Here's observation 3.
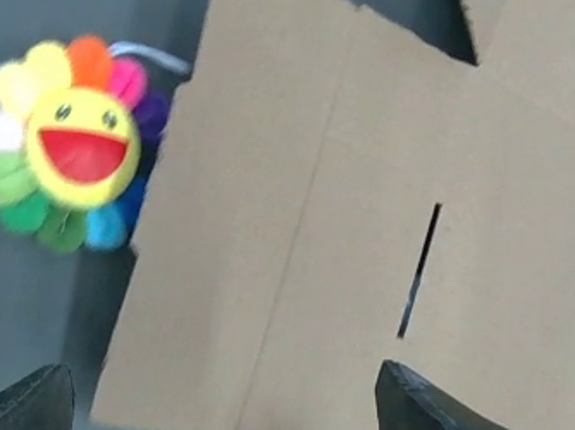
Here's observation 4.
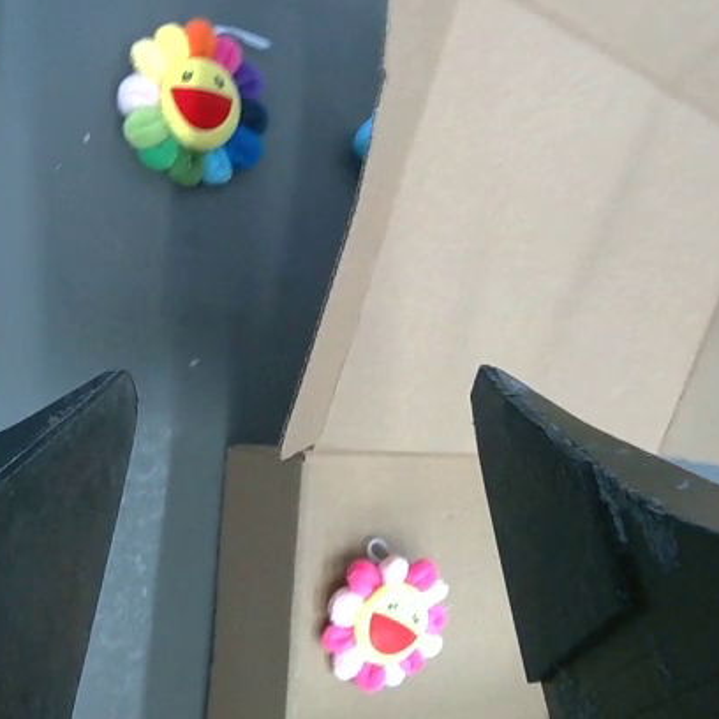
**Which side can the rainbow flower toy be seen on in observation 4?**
Left

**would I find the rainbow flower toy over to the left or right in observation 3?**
Left

